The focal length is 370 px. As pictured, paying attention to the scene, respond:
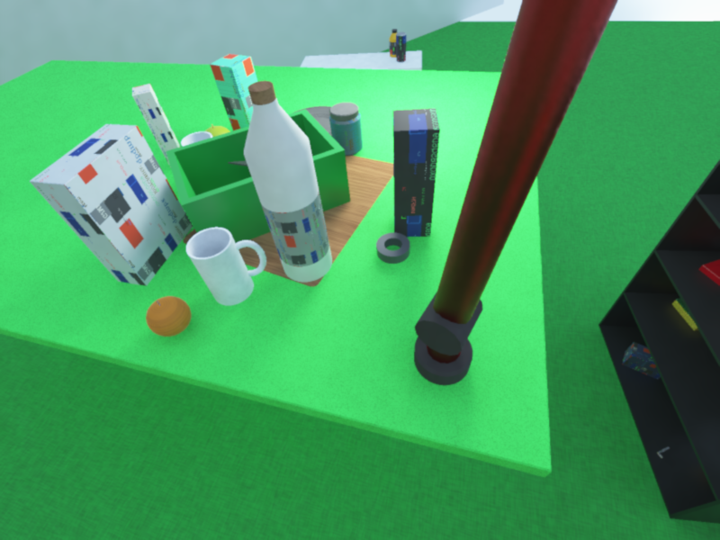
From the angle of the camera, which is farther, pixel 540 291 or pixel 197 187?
pixel 197 187

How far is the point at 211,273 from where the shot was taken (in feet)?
1.837

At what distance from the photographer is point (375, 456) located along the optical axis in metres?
1.287

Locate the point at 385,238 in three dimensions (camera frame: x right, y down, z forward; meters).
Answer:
(0.046, -0.056, 0.671)

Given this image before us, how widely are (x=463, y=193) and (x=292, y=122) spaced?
1.385 ft

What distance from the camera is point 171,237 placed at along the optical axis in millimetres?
709

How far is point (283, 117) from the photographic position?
46.0cm

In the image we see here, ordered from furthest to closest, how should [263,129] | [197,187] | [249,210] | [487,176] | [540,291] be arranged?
[197,187]
[249,210]
[540,291]
[263,129]
[487,176]

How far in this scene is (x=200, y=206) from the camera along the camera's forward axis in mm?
632

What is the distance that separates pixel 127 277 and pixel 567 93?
70.2cm

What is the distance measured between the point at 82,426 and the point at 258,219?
1.348 metres

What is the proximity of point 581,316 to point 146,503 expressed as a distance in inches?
70.81

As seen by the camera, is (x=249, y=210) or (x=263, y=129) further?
(x=249, y=210)

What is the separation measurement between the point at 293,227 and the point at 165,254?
31.0cm

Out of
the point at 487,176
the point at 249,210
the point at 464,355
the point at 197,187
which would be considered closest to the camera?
the point at 487,176

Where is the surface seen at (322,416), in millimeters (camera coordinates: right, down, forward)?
(-51, 198, 504)

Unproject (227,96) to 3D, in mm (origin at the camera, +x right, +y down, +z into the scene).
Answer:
(-320, -418, 896)

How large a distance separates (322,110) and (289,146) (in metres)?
0.638

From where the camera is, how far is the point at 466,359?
0.487m

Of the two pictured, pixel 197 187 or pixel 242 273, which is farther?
pixel 197 187

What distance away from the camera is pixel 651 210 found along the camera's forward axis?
1984 millimetres

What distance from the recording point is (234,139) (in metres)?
0.771

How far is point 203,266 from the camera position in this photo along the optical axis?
21.65 inches
